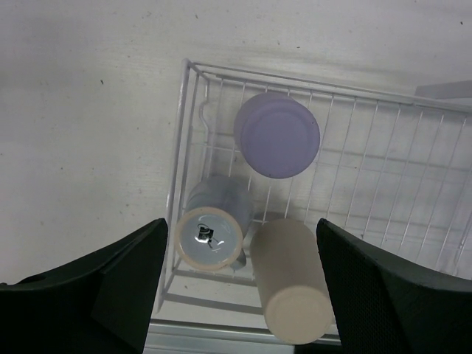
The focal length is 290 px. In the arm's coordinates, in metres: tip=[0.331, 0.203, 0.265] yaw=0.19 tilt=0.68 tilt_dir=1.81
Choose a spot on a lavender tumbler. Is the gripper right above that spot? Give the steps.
Lavender tumbler: pixel (276, 130)
Spot straight below the gripper: (248, 157)
Offset right in the image ≈ 0.024 m
Offset up in the image ≈ 0.041 m
Image right, in the arm's axes = (cos(yaw), sin(yaw)) = (cos(0.19), sin(0.19)) = (0.982, 0.189)
Image up, in the arm's axes = (-sin(yaw), cos(yaw)) = (-0.189, 0.982)
Move = offset right × image right + offset up × image up = 0.024 × (0.982, 0.189) + 0.041 × (-0.189, 0.982) = (0.016, 0.045) m
Target = tip + move = (0.331, 0.203) + (0.016, 0.045) = (0.347, 0.248) m
Length of the move = √(0.016² + 0.045²) = 0.048 m
Lined up (within 0.02 m)? 0.048 ≥ 0.02, so no
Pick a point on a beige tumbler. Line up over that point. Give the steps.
Beige tumbler: pixel (292, 287)
Spot straight below the gripper: (248, 157)
Offset right in the image ≈ 0.042 m
Offset up in the image ≈ -0.090 m
Image right, in the arm's axes = (cos(yaw), sin(yaw)) = (cos(0.19), sin(0.19)) = (0.982, 0.189)
Image up, in the arm's axes = (-sin(yaw), cos(yaw)) = (-0.189, 0.982)
Move = offset right × image right + offset up × image up = 0.042 × (0.982, 0.189) + (-0.090) × (-0.189, 0.982) = (0.058, -0.080) m
Target = tip + move = (0.331, 0.203) + (0.058, -0.080) = (0.389, 0.123) m
Length of the move = √(0.058² + (-0.080)²) = 0.099 m
Lined up before the move (within 0.02 m)? 0.099 ≥ 0.02, so no
